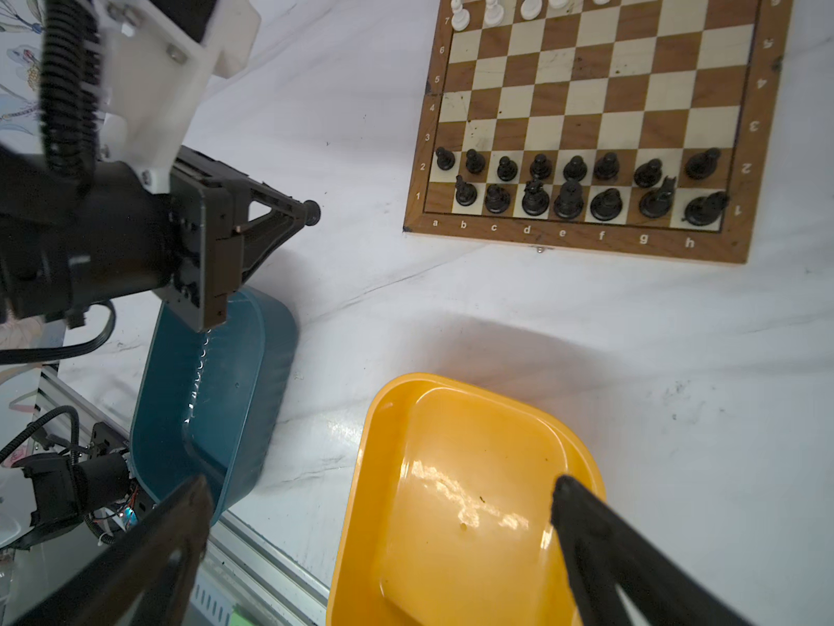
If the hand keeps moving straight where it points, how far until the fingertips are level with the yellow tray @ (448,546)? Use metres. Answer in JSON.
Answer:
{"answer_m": 0.116}
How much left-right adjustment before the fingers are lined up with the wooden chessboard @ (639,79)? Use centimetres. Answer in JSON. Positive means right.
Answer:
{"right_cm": 19.1}
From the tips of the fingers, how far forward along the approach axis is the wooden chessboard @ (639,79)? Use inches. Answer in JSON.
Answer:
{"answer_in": 8.9}
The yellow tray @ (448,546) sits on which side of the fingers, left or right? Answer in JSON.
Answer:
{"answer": "right"}
